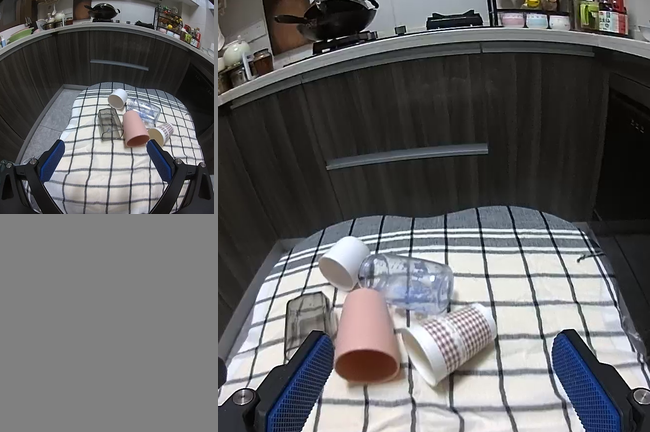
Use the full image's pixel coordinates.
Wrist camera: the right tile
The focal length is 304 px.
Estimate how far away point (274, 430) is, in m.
0.064
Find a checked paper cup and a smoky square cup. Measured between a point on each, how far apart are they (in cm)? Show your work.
Checked paper cup: at (451, 341), depth ≈ 30.6 cm
Smoky square cup: at (305, 319), depth ≈ 40.6 cm
Difference across the image ≈ 21.0 cm
Depth difference = 40.6 − 30.6 = 10.0 cm
Total distance = √(difference across the image² + depth difference²) = √(21.0² + 10.0²) = 23.3 cm
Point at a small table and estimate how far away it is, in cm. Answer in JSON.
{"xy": [537, 258], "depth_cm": 46.4}
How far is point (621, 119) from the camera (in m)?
0.711
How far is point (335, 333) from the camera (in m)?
0.393
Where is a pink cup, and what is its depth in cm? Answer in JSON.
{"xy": [367, 339], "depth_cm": 30.4}
